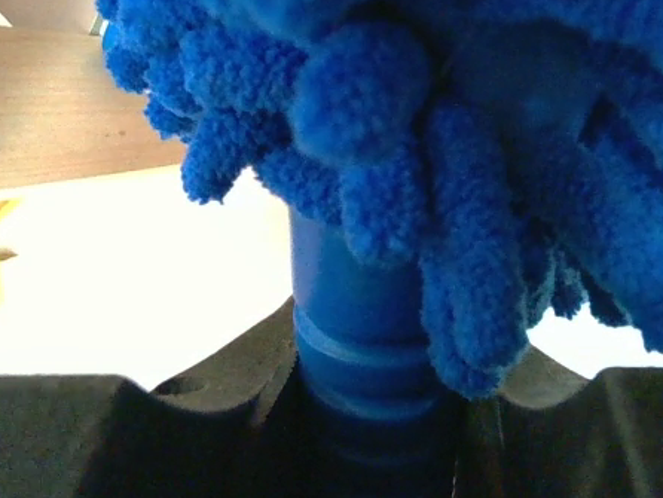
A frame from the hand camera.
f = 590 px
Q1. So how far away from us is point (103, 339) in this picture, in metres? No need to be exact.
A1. 0.62 m or so.

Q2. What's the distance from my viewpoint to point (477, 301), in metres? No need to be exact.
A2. 0.06 m from the camera.

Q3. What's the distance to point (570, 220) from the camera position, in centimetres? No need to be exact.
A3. Maybe 6 cm.

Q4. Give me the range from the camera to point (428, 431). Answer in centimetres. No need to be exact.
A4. Around 9 cm.

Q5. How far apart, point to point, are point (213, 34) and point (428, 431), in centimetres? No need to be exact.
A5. It's about 6 cm.

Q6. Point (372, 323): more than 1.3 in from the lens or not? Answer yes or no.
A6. yes

